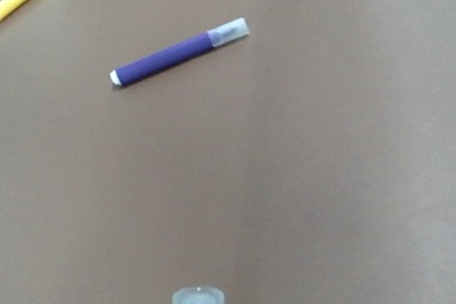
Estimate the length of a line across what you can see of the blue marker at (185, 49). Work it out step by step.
True span: about 13.2 cm
Edge pixels: (111, 81), (246, 24)
Apparent span = sqrt((246 - 111)^2 + (81 - 24)^2) = 147 px
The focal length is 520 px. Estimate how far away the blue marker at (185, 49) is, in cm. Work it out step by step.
Distance from the camera = focal length * true span / apparent span = 520 * 13.2 / 147 = 46.7 cm
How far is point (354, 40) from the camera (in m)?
0.434
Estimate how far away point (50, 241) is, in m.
0.393
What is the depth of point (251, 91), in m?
0.429
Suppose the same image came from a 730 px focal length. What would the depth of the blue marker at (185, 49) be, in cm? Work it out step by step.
Distance from the camera = focal length * true span / apparent span = 730 * 13.2 / 147 = 65.6 cm
